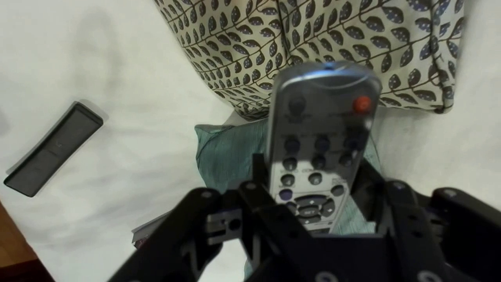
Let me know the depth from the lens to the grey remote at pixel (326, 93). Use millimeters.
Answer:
119 mm.
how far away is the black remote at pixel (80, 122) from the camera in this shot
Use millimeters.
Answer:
490 mm.
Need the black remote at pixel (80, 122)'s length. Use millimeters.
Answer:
197 mm.
